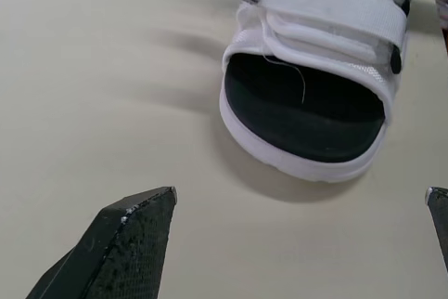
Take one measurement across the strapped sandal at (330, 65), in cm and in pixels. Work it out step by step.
Actual size ≈ 8.8 cm
Opposite edges: (223, 65), (402, 65)
Size in the image = 402 - 223 = 179 px
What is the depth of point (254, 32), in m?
0.176
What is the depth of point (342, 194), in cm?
17.8
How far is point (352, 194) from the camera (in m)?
0.178
